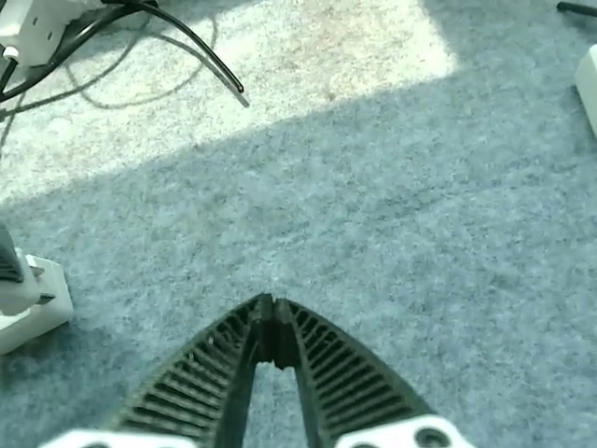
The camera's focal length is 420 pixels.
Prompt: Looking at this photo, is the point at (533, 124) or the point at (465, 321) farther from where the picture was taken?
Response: The point at (533, 124).

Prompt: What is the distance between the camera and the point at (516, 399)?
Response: Approximately 15.0 cm.

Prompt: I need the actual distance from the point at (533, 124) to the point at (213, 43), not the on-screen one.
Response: Approximately 18.3 cm.

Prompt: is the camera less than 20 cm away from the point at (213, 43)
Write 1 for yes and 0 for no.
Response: 0

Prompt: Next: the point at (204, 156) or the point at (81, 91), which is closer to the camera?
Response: The point at (204, 156).

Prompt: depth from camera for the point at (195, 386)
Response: Approximately 9.0 cm.

